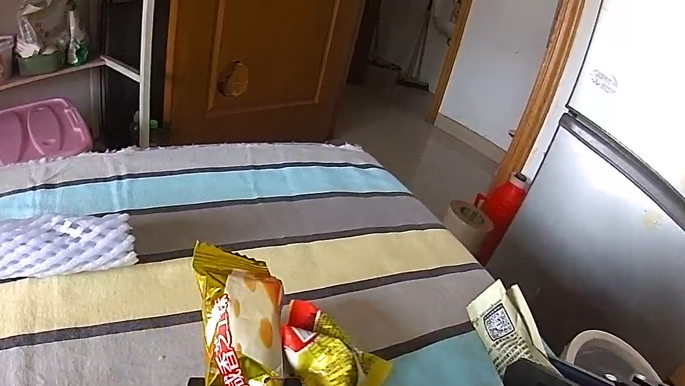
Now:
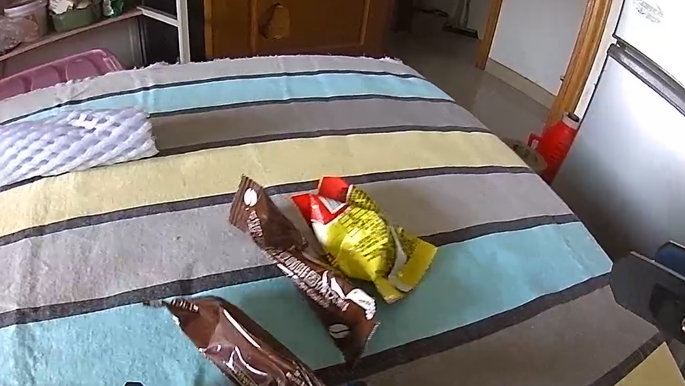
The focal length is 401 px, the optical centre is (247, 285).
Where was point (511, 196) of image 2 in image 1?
[459, 297]
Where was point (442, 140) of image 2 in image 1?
[399, 242]
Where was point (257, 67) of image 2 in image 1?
[226, 157]
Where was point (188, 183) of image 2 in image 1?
[168, 297]
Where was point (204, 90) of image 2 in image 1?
[177, 184]
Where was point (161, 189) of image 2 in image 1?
[144, 302]
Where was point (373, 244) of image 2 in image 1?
[338, 370]
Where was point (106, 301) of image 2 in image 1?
out of view
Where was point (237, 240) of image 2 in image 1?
hidden
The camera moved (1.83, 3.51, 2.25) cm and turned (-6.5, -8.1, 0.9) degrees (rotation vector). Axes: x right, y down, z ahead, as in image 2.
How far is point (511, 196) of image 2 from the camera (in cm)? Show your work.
In image 1: (459, 297)
Lens distortion: too large to triangulate
Depth by eye: about 20.9 cm
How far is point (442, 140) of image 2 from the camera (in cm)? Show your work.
In image 1: (399, 242)
Lens distortion: too large to triangulate
Depth by eye: about 24.5 cm
